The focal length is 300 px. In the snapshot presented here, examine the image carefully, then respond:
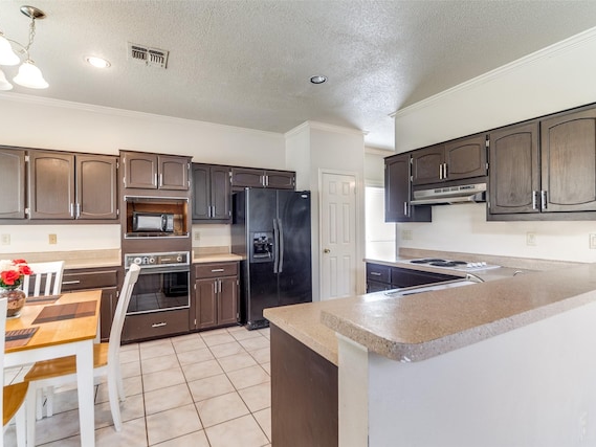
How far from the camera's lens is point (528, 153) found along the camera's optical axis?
93.5 inches

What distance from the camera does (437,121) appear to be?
3413 millimetres

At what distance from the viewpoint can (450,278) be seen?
2.55 m

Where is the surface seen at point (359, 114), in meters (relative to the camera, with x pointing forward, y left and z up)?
(3.94, -0.80, 1.41)

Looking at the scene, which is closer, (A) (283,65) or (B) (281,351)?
(B) (281,351)

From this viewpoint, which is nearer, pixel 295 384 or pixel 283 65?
pixel 295 384

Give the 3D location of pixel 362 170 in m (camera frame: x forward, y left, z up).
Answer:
(4.74, -1.01, 0.83)

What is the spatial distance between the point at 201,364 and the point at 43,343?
1.61 metres

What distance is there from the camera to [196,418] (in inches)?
80.1

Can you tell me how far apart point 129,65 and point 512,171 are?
11.0ft

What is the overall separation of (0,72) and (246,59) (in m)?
1.63

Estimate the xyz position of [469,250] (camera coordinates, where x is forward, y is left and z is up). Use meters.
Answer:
(3.10, -1.74, -0.28)

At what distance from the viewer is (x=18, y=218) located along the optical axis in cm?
303

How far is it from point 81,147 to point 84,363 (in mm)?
2960

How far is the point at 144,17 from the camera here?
206cm

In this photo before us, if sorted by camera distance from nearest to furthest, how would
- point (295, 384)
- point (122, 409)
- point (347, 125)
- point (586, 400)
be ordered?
point (295, 384), point (586, 400), point (122, 409), point (347, 125)

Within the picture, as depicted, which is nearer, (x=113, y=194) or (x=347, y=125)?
(x=113, y=194)

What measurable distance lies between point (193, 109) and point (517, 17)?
3.21 meters

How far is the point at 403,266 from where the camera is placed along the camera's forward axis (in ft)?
9.85

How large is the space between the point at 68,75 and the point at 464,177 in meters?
3.80

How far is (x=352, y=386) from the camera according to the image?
2.41 ft

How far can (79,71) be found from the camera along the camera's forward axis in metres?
2.76

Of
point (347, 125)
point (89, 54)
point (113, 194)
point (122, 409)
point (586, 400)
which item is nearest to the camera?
point (586, 400)
